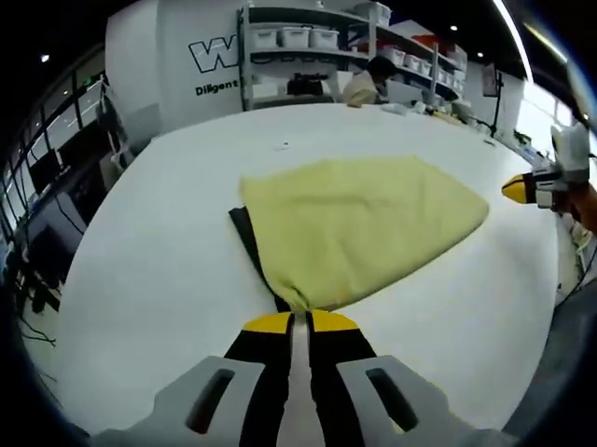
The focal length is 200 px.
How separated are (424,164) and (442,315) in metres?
0.311

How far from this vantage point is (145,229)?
21.9 centimetres

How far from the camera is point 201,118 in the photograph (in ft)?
6.401

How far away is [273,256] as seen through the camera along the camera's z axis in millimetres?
176

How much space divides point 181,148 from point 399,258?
60.3 centimetres

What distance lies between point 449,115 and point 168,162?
1810mm

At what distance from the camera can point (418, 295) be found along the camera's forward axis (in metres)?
0.147

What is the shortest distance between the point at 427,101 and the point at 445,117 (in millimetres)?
2348

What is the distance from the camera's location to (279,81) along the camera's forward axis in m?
1.664

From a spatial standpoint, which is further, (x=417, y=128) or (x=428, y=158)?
(x=417, y=128)

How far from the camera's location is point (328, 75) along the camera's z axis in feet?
7.317

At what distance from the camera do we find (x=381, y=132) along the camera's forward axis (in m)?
0.509

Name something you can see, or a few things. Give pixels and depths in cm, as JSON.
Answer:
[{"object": "white table", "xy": [159, 279], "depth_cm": 16.1}, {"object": "pale yellow garment", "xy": [359, 223], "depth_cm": 21.5}, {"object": "dark strip", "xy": [254, 250], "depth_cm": 18.5}]

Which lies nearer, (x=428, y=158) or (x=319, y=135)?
(x=428, y=158)

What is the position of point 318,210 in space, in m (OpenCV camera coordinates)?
(0.018, -0.014, 0.229)

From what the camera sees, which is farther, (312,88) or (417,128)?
(312,88)

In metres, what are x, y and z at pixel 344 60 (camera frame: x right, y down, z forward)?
(0.602, -2.361, 2.091)

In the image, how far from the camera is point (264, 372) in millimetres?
55
